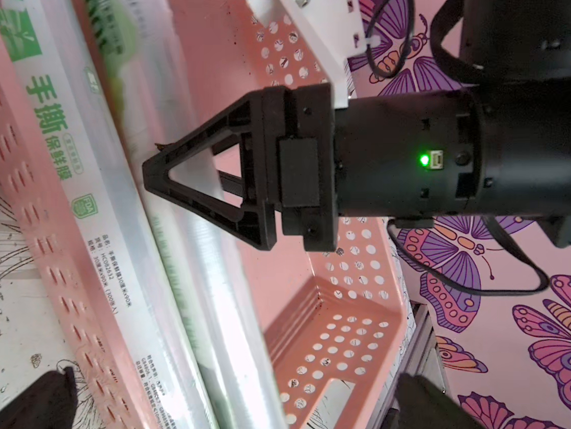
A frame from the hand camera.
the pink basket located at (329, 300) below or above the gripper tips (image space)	above
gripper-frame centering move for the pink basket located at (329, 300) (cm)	10 to the right, then 16 down
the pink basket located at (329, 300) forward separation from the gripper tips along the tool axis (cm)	21
